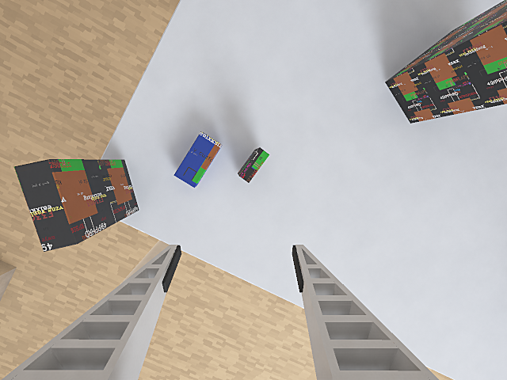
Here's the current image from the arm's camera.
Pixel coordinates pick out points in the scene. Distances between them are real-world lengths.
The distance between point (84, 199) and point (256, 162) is 7 inches.
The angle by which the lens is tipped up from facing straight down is 9°.
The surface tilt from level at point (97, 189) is 90°.
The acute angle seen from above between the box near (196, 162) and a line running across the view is 57°.
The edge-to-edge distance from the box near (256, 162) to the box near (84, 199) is 6 inches.
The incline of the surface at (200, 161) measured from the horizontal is 0°.
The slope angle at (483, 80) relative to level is 90°.
